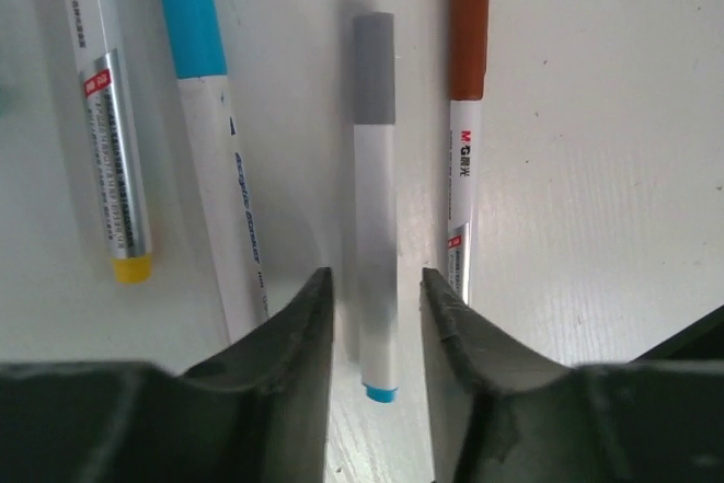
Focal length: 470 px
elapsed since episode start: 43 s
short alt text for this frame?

Open gripper above markers on a pale surface

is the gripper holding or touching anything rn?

It doesn't look like it's holding anything; the jaws are open.

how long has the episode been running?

43 s

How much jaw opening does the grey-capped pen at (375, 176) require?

About 1.3cm.

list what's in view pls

Four white-bodied pens or markers on a pale surface, two dark gripper jaws, a dark shape at the lower right and a bit of something teal at the left edge.

